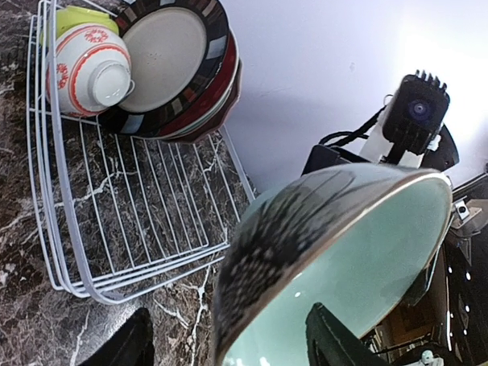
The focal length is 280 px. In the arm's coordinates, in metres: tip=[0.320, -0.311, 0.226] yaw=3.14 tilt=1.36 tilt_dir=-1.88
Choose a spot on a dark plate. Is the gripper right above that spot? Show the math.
Dark plate: pixel (197, 0)
Where the gripper would land: (37, 333)
Gap right in the picture ≈ -0.058 m (measured in the arm's xy plane; from this camera angle, the point appears right of the landing spot)
Gap up in the picture ≈ 0.347 m
Picture right, in the arm's axes = (cos(yaw), sin(yaw)) = (cos(3.14), sin(3.14)) = (-1.000, 0.002)
Picture up, in the arm's axes = (-sin(yaw), cos(yaw)) = (-0.002, -1.000)
Move = gap right · picture right + gap up · picture up = -0.058 · (-1.000, 0.002) + 0.347 · (-0.002, -1.000) = (0.057, -0.347) m
New position = tip + move = (0.320, -0.311) + (0.057, -0.347) = (0.377, -0.658) m
Length of the move = √(0.057² + (-0.347)²) = 0.352 m
Lined up (within 0.02 m)? 0.352 ≥ 0.02, so no
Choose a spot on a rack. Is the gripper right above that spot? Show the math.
Rack: pixel (137, 213)
Where the gripper would land: (37, 333)
Gap right in the picture ≈ 0.083 m
Gap up in the picture ≈ 0.193 m
Picture right, in the arm's axes = (cos(yaw), sin(yaw)) = (cos(3.14), sin(3.14)) = (-1.000, 0.002)
Picture up, in the arm's axes = (-sin(yaw), cos(yaw)) = (-0.002, -1.000)
Move = gap right · picture right + gap up · picture up = 0.083 · (-1.000, 0.002) + 0.193 · (-0.002, -1.000) = (-0.083, -0.193) m
New position = tip + move = (0.320, -0.311) + (-0.083, -0.193) = (0.237, -0.504) m
Length of the move = √((-0.083)² + (-0.193)²) = 0.210 m
Lined up (within 0.02 m)? 0.210 ≥ 0.02, so no
